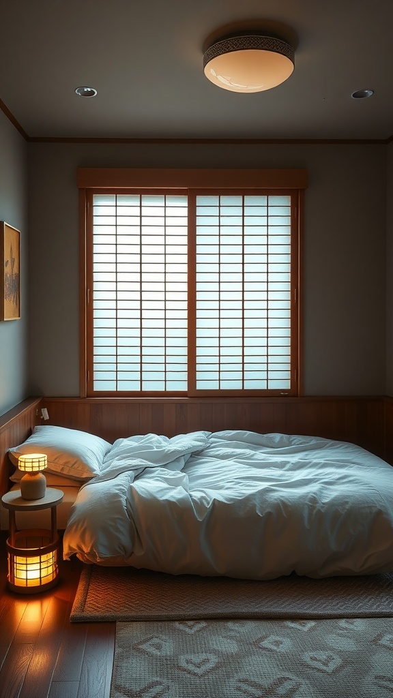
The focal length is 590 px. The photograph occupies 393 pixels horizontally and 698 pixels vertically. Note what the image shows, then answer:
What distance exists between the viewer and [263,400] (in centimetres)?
437

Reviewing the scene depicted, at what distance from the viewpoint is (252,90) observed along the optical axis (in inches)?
117

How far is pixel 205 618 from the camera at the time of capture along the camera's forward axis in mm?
2453

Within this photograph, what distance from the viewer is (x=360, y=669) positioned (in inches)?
82.8

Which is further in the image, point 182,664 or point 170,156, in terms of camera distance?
point 170,156

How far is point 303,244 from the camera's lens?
4.37m

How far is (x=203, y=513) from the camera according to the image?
2807 millimetres

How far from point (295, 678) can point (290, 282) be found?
9.53 feet

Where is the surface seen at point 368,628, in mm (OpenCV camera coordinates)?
(694, 1128, 2375)

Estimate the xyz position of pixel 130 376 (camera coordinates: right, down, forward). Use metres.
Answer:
(-0.49, 0.21, 4.39)

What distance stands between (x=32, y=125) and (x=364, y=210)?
96.3 inches

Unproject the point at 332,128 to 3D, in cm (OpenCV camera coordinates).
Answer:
(94, -153, 408)

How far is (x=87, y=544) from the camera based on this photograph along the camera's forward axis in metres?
2.72

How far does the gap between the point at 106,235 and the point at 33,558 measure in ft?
8.00

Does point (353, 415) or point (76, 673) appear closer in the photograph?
point (76, 673)

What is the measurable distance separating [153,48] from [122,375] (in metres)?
2.28

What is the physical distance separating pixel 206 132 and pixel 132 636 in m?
3.24

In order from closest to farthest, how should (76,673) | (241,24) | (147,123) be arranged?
1. (76,673)
2. (241,24)
3. (147,123)

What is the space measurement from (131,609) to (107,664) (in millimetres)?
381

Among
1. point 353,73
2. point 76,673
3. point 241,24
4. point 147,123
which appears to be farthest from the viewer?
point 147,123

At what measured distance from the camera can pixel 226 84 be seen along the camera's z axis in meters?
2.93

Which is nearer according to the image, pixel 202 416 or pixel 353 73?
pixel 353 73

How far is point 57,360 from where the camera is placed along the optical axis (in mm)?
4344
